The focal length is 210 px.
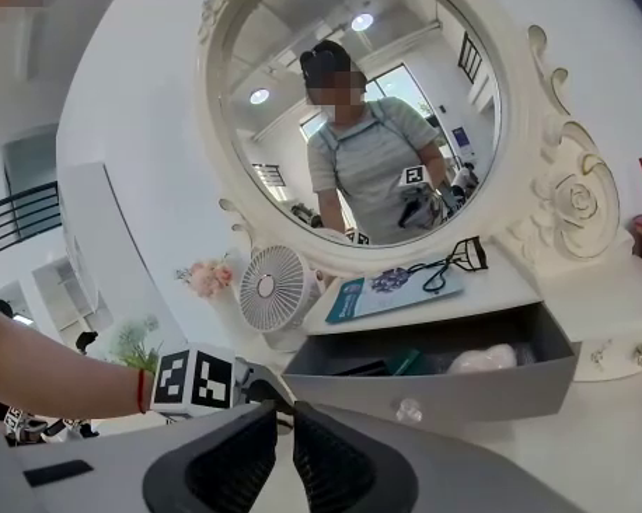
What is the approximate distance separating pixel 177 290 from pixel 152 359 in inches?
22.77

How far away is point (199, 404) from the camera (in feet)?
0.45

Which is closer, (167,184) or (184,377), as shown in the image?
(184,377)

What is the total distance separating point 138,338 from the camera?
247mm

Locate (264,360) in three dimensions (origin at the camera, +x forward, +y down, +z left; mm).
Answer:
(348, 192, 101)

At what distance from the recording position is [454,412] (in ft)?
0.40

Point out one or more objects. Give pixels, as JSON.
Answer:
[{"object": "box", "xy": [489, 384]}]

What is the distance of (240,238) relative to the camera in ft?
1.56

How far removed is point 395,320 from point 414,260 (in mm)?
136

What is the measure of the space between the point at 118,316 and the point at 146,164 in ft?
2.15

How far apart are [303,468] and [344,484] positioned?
36 millimetres

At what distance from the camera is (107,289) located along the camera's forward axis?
2.094ft

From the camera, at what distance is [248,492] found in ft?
0.17

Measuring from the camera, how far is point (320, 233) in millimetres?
409

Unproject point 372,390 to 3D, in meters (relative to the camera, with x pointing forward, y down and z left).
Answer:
(0.148, 0.104, -0.044)

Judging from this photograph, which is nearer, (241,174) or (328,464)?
(328,464)

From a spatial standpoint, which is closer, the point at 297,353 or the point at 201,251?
the point at 297,353

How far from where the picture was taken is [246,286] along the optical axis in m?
0.36
